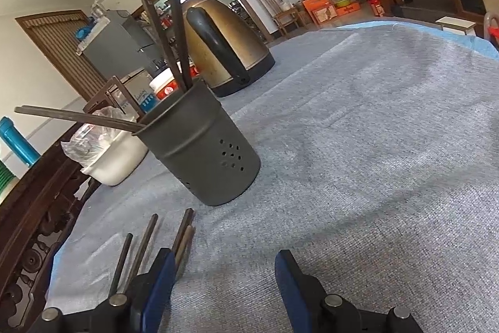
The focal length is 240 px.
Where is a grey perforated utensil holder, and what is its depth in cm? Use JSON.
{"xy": [194, 137], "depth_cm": 18.4}
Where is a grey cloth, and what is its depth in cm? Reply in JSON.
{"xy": [390, 139], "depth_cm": 14.8}
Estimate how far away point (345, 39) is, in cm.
32.8
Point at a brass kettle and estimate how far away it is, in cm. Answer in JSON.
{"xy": [227, 53], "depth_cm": 36.2}
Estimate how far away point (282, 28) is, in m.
3.410
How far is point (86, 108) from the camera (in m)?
1.512
